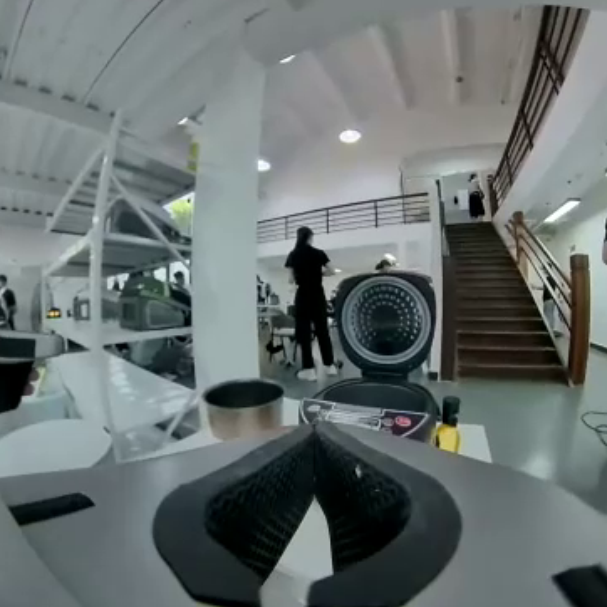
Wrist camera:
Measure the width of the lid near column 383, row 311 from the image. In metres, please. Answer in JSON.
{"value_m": 0.253}
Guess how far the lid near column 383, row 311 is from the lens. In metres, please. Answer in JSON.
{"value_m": 0.641}
